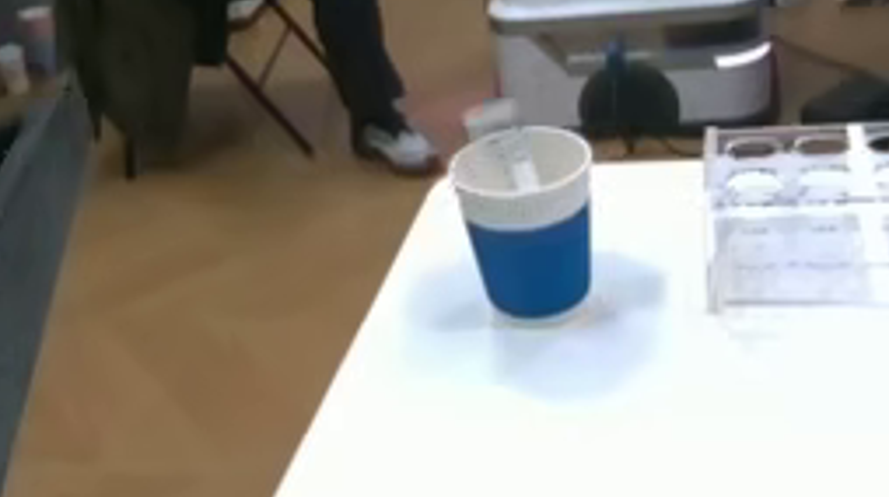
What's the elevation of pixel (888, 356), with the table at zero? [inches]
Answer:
0 in.
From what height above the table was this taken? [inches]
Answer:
15 in.
